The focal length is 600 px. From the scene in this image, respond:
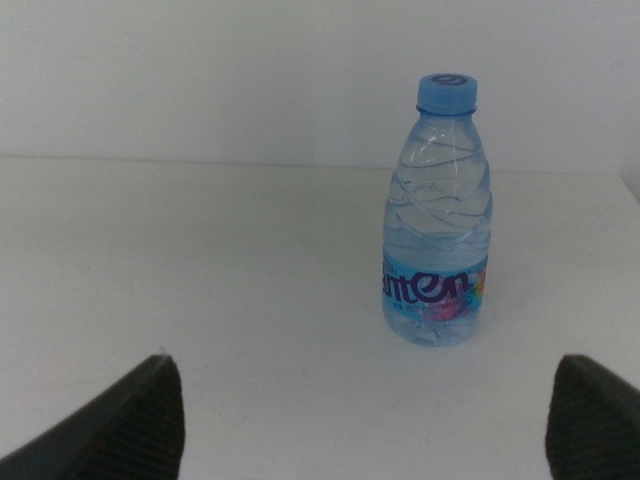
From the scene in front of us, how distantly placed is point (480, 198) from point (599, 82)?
12.04 inches

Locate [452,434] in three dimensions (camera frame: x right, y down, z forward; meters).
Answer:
(0.071, 0.104, 0.321)

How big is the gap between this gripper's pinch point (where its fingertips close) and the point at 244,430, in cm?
22.3

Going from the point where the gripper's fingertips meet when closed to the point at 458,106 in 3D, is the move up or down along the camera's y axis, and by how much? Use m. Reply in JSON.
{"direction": "up", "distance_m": 0.103}

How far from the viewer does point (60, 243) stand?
50.5 centimetres

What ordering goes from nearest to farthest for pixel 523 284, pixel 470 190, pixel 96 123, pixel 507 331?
pixel 470 190
pixel 507 331
pixel 523 284
pixel 96 123

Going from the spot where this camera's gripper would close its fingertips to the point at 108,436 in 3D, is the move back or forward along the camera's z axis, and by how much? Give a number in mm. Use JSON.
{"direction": "back", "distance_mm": 32}

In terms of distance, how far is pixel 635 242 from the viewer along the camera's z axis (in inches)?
19.67

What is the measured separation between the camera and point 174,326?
40.5cm

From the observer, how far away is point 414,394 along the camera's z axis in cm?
34.7

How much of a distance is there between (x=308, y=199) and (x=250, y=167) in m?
0.100

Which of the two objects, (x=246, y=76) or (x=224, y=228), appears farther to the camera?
(x=246, y=76)

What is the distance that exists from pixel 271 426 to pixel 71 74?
45.6cm

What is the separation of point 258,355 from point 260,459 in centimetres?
8.1

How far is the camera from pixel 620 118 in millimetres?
579

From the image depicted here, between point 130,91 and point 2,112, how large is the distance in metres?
0.149

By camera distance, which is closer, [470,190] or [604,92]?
[470,190]

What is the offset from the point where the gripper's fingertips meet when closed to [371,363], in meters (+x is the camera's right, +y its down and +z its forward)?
(0.023, 0.043, 0.252)

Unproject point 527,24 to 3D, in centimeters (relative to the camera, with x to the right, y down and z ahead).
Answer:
(18.8, -19.5, 54.7)

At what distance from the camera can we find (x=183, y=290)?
443mm

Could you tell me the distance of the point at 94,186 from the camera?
1.986ft

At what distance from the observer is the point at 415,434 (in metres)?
0.322

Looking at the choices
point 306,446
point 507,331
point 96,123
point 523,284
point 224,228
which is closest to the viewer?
point 306,446

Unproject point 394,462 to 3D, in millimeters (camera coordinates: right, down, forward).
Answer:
(38, 113, 306)

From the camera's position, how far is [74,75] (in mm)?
619

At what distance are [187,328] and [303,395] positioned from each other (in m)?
0.101

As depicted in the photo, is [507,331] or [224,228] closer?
[507,331]
